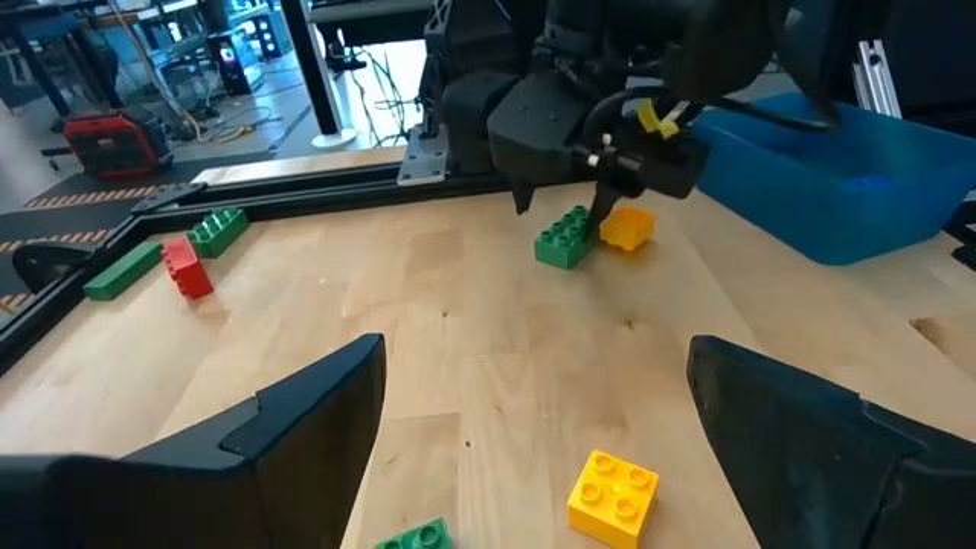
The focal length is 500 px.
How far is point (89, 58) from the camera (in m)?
3.374
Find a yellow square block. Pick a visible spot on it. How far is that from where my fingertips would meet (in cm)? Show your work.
Where the fingertips would meet: at (537, 365), depth ≈ 11.0 cm
Yellow square block: at (613, 491), depth ≈ 21.8 cm
Forward = object depth - fingertip depth = 21.8 - 11.0 = 10.8 cm
Right of the fingertips ≈ 4.4 cm
Down from the fingertips ≈ 7.5 cm
Total distance = sqrt(forward^2 + right^2 + down^2) = sqrt(10.8^2 + 4.4^2 + 7.5^2) = 13.9 cm
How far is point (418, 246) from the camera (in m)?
0.447
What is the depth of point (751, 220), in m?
0.411
